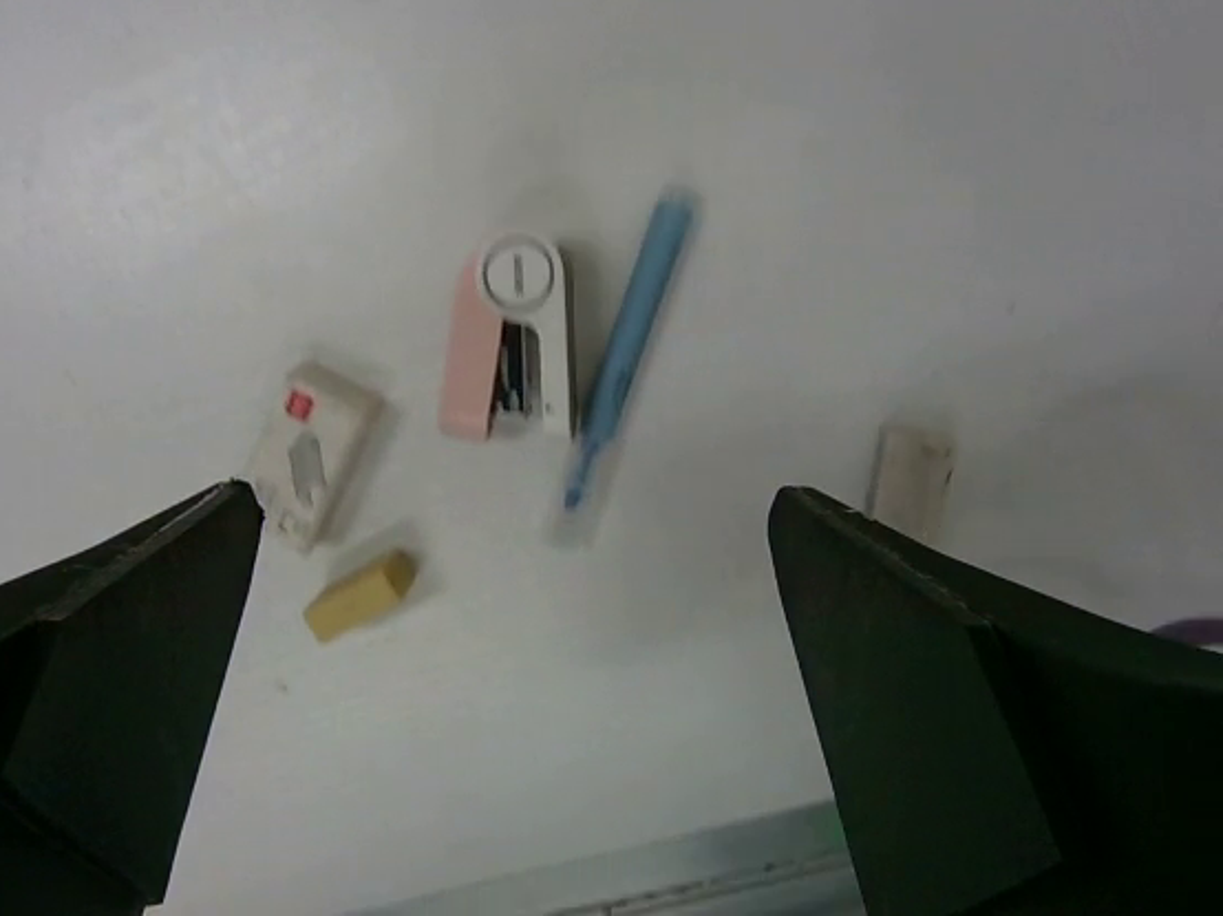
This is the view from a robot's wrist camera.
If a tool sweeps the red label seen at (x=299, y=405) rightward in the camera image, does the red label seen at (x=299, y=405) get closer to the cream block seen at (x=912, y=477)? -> Yes
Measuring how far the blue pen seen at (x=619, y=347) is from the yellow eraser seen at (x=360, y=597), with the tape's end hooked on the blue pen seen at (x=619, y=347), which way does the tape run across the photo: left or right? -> Left
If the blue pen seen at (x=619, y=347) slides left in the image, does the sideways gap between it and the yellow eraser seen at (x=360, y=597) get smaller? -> Yes
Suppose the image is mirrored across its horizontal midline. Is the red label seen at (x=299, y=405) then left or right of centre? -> Left
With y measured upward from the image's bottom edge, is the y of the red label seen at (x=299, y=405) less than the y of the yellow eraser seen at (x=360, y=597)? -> No
